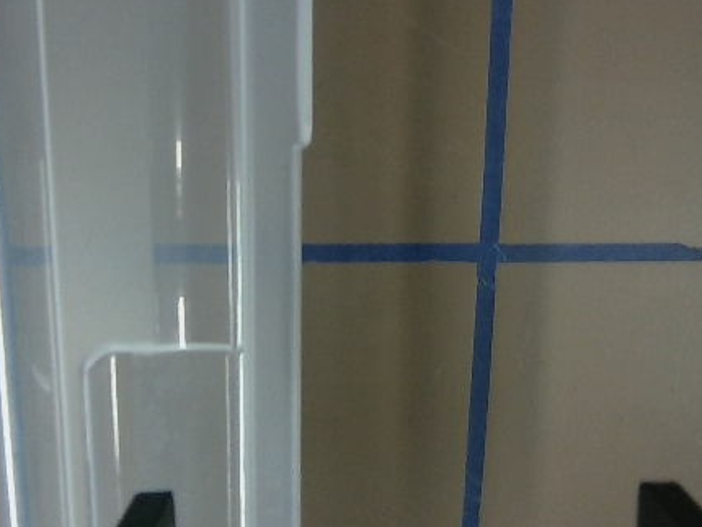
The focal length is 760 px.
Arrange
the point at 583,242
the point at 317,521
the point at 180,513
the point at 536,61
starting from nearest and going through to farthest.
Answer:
the point at 180,513, the point at 536,61, the point at 583,242, the point at 317,521

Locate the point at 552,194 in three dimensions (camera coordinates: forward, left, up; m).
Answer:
(0.382, -0.101, 0.035)

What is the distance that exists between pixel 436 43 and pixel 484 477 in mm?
233

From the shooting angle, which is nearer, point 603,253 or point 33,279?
point 33,279

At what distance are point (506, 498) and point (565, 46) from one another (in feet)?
0.800

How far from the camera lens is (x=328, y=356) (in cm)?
39.4

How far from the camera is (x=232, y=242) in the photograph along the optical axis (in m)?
0.373

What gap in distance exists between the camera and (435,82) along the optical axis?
0.361 metres

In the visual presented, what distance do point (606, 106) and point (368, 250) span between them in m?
0.137

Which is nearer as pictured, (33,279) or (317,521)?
(33,279)

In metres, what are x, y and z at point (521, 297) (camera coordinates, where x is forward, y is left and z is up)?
(0.395, -0.088, -0.018)

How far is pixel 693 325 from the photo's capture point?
0.409 metres

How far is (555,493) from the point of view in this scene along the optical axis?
1.407ft

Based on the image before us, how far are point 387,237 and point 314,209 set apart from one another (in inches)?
1.55

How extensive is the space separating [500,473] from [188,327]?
0.188m

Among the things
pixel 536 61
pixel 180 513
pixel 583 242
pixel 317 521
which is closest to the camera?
pixel 180 513

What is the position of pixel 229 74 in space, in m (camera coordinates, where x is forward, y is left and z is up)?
(0.351, 0.057, 0.089)

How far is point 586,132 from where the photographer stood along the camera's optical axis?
1.230ft

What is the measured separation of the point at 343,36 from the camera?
352mm

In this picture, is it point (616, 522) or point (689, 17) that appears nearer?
point (689, 17)

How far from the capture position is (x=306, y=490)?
1.358ft

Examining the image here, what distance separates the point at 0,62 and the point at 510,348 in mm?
285

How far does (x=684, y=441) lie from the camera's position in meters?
0.428
